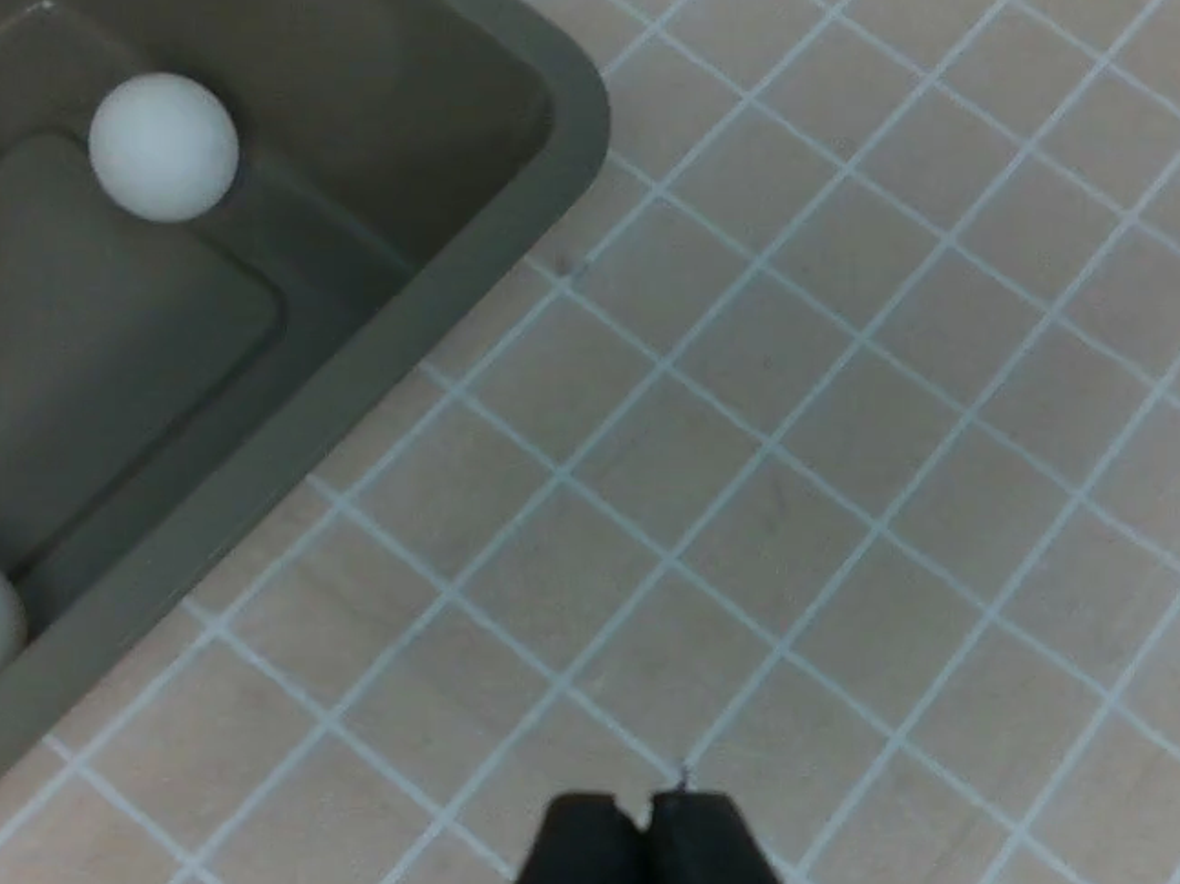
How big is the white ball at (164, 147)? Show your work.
Physical span ≈ 4.0 cm
Edges: (164, 73), (164, 221)
Span in the image = 221 − 73 = 148 px
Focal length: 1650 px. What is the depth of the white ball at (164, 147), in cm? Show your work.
Depth = focal length × physical span ÷ span in the image = 1650 × 4.0 ÷ 148 = 44.6 cm
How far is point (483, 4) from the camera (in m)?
0.41
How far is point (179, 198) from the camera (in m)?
0.46
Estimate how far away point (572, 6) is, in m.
0.54
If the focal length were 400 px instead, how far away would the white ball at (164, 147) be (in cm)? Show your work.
Depth = focal length × physical span ÷ span in the image = 400 × 4.0 ÷ 148 = 10.8 cm
